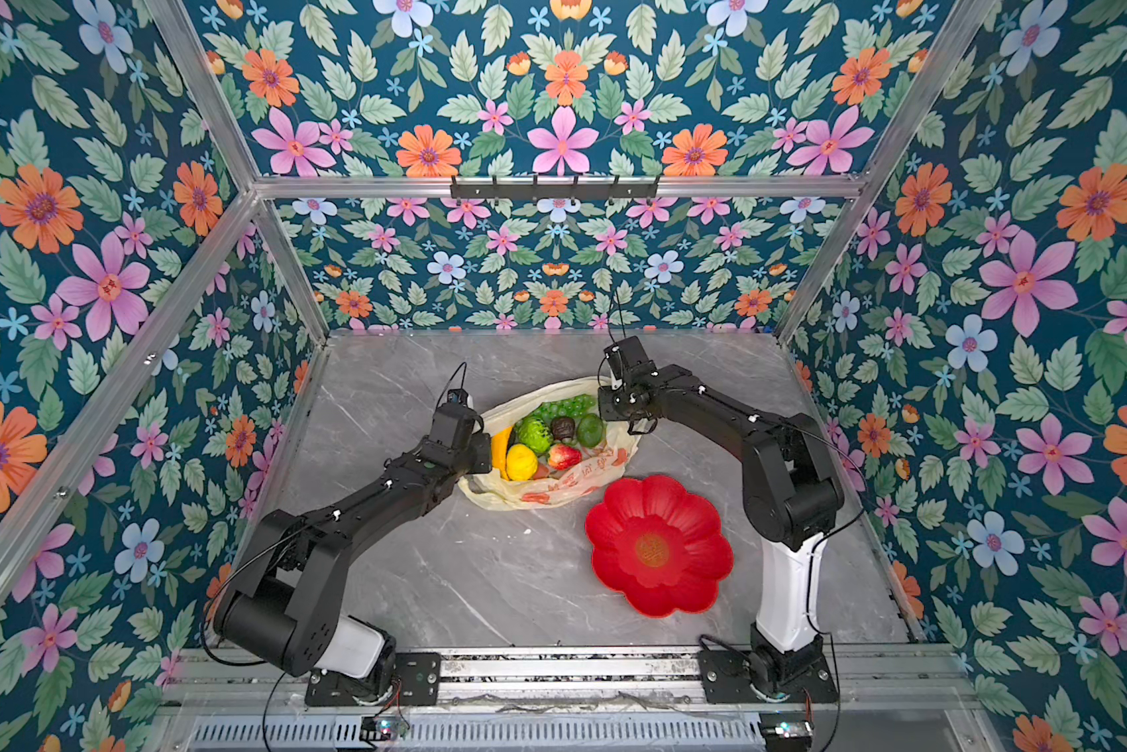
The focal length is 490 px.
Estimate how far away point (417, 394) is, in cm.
111.3
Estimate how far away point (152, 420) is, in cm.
73.6
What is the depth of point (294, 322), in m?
1.168
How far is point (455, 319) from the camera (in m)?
1.245
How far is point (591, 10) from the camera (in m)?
0.735
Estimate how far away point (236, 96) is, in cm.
83.4
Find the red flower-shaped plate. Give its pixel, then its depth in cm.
(659, 544), 89.1 cm
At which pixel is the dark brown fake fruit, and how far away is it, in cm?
(564, 428), 99.7 cm
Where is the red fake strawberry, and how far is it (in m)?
(562, 456), 0.963 m
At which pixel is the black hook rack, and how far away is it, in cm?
(495, 191), 93.5 cm
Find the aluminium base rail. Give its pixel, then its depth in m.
(492, 701), 0.738 m
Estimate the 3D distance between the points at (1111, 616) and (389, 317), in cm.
130.4
